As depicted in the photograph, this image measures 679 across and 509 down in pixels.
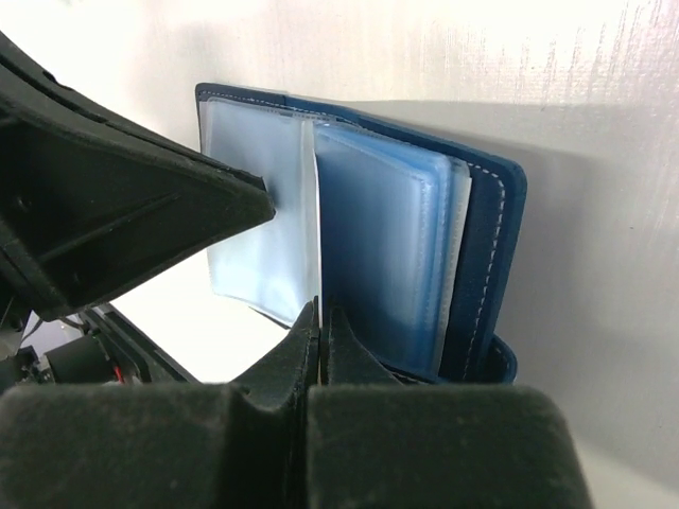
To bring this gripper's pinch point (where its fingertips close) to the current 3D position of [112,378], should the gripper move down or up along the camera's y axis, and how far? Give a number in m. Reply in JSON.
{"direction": "down", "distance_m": 0.122}

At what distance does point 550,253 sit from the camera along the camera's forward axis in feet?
0.36

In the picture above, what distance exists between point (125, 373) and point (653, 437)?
0.49 m

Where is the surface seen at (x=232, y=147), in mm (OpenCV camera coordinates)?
(-46, -46, 175)

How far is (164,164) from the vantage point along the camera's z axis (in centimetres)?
14.0

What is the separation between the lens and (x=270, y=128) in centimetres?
15.7

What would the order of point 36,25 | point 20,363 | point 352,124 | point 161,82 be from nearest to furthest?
1. point 352,124
2. point 161,82
3. point 36,25
4. point 20,363

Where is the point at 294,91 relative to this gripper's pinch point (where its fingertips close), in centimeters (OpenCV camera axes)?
(-1.1, -8.0, 0.2)

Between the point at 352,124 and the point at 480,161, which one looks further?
the point at 352,124

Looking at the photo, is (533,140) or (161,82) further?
(161,82)

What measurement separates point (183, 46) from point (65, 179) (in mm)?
95

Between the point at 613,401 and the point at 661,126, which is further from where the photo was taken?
the point at 613,401

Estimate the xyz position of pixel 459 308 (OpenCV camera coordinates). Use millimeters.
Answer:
(32, 14, 113)

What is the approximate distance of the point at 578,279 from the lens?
0.11 meters

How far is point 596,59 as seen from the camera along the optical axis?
0.09 meters

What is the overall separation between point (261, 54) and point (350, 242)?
8.3cm

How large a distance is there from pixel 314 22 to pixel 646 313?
0.415 feet

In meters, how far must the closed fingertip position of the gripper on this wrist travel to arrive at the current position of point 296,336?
0.04

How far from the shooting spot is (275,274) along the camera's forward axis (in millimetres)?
178

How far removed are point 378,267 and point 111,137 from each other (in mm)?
93

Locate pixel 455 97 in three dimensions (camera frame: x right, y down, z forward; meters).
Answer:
(0.030, -0.043, 0.111)

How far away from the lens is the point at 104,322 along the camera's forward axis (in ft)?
1.56

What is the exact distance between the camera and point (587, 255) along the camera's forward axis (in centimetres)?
10.2

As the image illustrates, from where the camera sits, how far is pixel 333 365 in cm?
8.9

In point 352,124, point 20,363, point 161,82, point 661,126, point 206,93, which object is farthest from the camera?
point 20,363

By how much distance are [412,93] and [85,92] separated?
271mm

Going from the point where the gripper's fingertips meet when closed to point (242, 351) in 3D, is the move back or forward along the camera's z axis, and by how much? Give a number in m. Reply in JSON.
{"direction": "forward", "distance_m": 0.107}
